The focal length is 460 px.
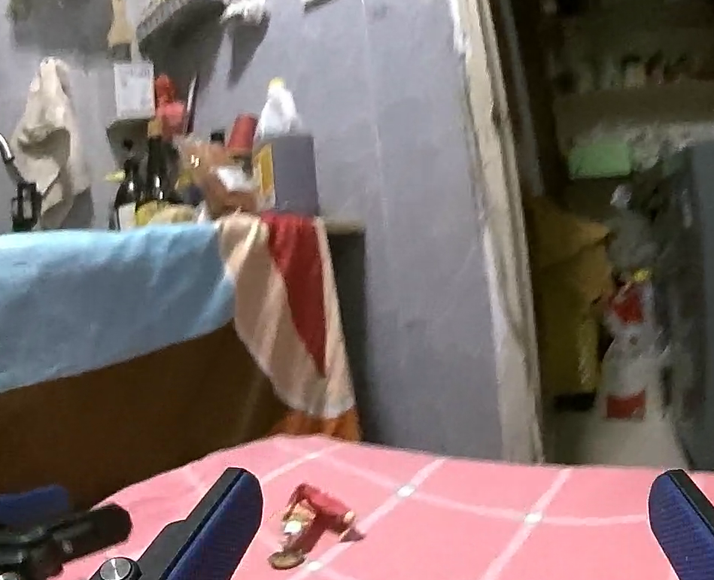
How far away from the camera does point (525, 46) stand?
1710 millimetres

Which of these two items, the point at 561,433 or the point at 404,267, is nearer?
the point at 404,267

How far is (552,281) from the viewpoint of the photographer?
1495 millimetres

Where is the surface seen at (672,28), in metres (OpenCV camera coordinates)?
(1.231, -1.167, 1.380)

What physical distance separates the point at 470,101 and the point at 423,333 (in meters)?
0.387

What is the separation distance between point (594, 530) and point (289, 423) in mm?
439

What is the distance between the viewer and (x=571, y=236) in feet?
4.755

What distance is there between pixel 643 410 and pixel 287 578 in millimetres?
1499

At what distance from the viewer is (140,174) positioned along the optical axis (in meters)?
0.847

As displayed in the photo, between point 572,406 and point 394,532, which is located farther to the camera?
point 572,406

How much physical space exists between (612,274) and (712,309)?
2.405 feet

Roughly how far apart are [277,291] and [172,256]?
0.163 m

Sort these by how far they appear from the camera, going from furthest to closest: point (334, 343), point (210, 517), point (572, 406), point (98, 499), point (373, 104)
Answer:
1. point (572, 406)
2. point (373, 104)
3. point (334, 343)
4. point (98, 499)
5. point (210, 517)

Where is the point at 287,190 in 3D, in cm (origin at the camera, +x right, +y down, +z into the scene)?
(-10.5, -14.6, 67.1)

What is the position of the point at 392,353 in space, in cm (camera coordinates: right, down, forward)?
(6.1, 11.0, 79.6)

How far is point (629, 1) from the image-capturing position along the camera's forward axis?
4.819 feet

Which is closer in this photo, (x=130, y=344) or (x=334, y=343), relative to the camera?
(x=130, y=344)

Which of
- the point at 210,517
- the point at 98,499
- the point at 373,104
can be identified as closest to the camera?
the point at 210,517

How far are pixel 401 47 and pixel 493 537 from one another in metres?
0.738

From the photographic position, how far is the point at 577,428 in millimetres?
1405

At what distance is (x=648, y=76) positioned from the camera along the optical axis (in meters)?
1.492

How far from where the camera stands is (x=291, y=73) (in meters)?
0.844

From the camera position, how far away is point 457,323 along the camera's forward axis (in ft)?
2.393
